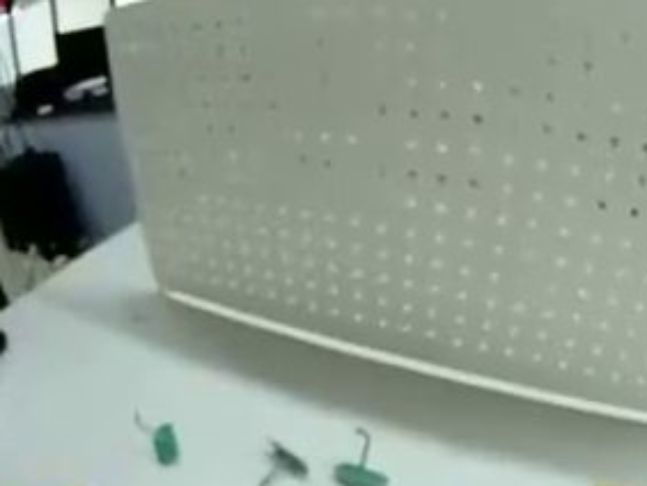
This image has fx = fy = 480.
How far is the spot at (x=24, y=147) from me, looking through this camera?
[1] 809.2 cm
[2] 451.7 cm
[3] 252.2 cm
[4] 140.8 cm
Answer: [3] 252.2 cm
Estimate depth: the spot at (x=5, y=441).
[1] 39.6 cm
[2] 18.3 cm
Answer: [1] 39.6 cm
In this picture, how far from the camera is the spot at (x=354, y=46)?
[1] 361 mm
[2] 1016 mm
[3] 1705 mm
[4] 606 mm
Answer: [1] 361 mm
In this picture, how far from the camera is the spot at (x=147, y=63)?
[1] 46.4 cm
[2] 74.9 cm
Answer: [1] 46.4 cm
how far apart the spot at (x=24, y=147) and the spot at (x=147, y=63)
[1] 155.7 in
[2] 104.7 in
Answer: [2] 104.7 in
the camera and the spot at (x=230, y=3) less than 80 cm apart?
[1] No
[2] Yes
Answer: [2] Yes
